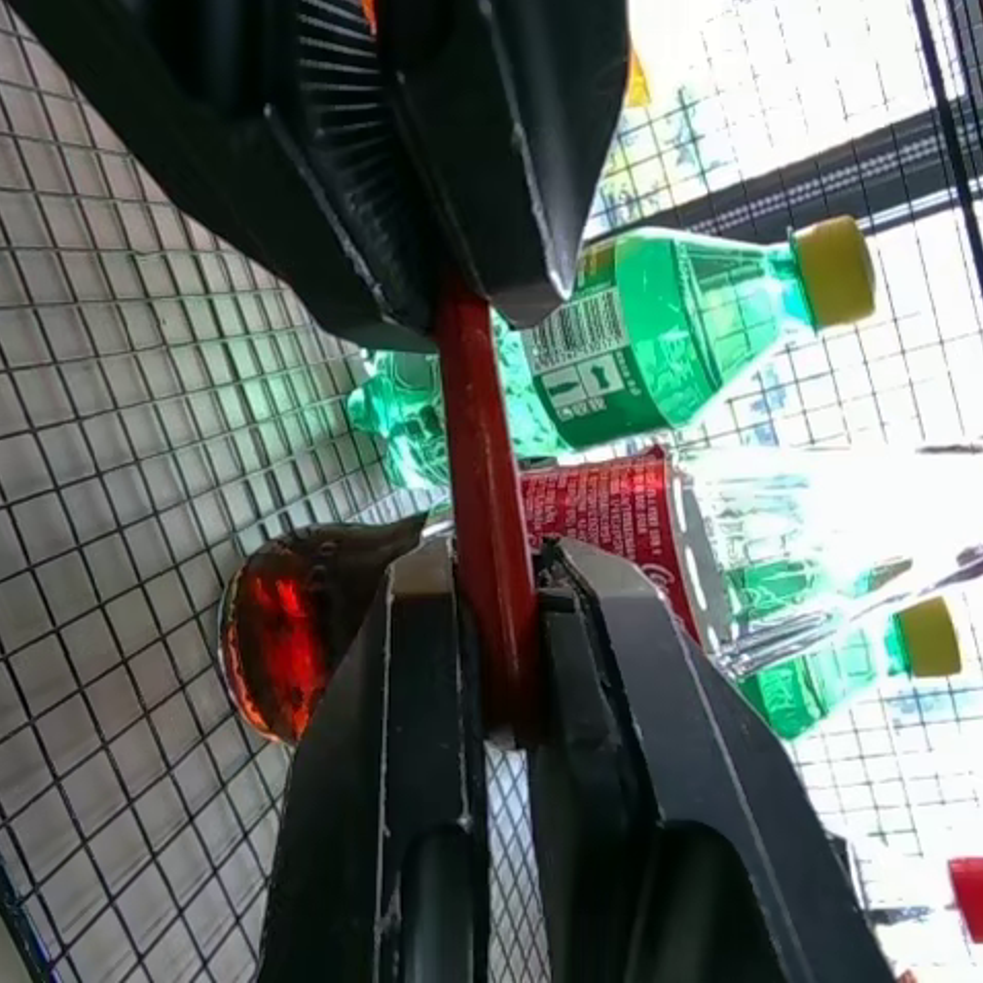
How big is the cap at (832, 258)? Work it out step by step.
Actual size ~ 2.9 cm
Edges: (823, 223), (851, 322)
Size in the image = sqrt((851 - 823)**2 + (322 - 223)**2) = 103 px
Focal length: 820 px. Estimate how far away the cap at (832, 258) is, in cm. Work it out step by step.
Distance = focal length * actual size / size in the image = 820 * 2.9 / 103 = 23.1 cm
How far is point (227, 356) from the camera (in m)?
0.23
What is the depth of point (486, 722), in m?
0.07
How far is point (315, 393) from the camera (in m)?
0.27
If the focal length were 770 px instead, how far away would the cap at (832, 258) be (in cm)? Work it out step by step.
Distance = focal length * actual size / size in the image = 770 * 2.9 / 103 = 21.7 cm
